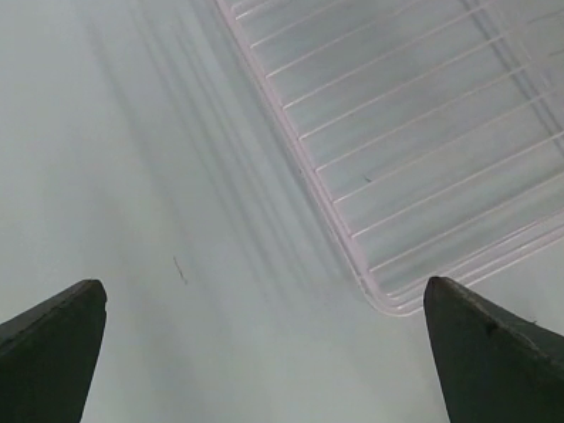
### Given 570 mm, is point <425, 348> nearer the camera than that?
Yes

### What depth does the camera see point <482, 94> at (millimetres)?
464 mm

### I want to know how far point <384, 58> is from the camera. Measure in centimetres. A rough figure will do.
48 cm

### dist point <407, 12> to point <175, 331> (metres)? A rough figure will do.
0.33 m

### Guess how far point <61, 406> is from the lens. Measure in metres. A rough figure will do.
0.12 m

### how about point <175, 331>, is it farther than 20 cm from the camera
Yes

